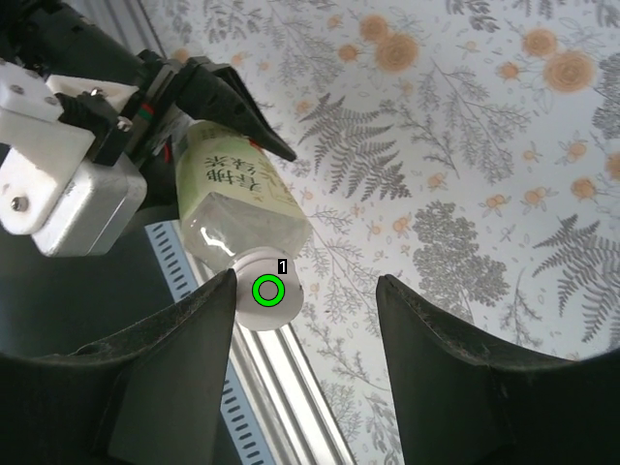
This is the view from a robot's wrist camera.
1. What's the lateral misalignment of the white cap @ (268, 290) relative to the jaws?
Left: 1.5 cm
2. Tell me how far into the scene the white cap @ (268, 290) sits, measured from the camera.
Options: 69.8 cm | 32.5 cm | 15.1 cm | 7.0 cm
15.1 cm
